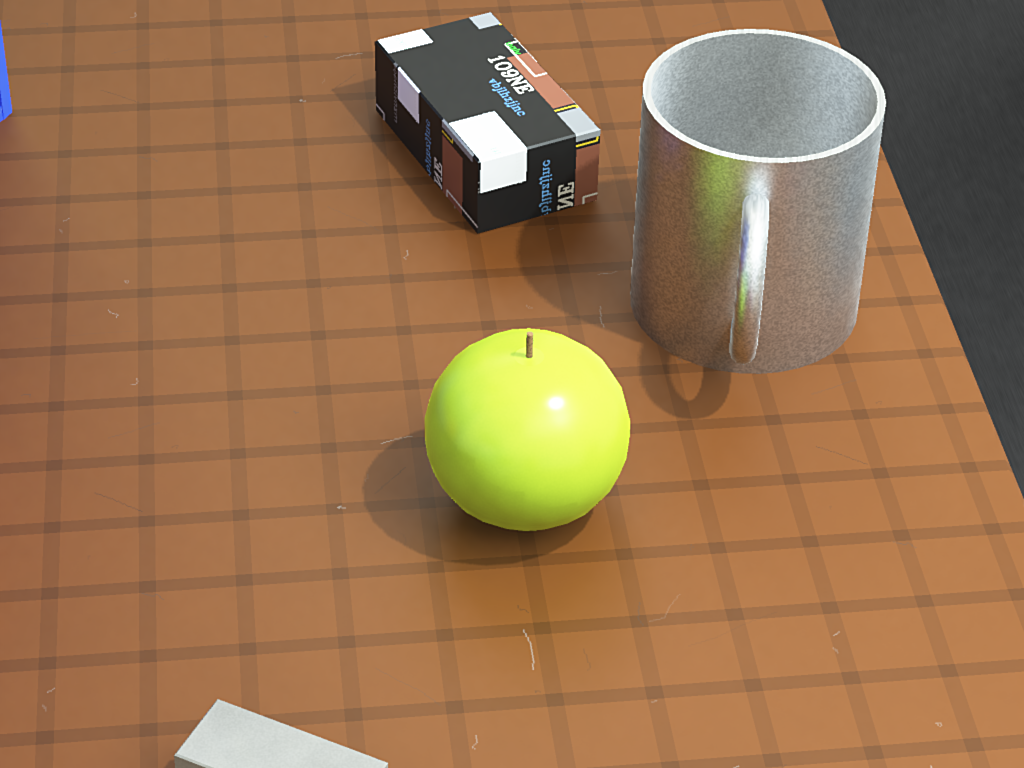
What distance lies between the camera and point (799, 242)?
93.9 centimetres

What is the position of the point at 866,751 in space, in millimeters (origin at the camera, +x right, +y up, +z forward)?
(117, -121, 827)

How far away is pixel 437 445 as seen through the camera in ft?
2.88

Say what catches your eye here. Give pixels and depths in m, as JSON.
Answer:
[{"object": "box", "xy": [486, 122], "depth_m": 1.041}]

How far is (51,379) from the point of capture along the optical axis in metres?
0.97

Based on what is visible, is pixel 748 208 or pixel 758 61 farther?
pixel 758 61

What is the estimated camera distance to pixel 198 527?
2.966 feet

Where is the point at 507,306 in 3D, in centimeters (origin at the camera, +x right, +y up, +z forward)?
(-0.2, 3.1, 100.7)

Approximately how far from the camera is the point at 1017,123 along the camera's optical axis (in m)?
2.60

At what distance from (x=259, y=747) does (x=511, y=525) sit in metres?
0.14

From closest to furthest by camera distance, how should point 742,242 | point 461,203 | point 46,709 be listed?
point 46,709, point 742,242, point 461,203

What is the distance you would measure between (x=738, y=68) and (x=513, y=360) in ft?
0.62

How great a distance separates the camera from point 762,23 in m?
1.18

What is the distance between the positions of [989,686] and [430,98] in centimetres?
36.0

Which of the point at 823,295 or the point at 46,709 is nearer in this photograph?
the point at 46,709

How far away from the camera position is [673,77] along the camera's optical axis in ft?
3.21

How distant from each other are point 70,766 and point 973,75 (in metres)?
2.01

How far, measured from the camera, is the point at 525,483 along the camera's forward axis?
86.5cm
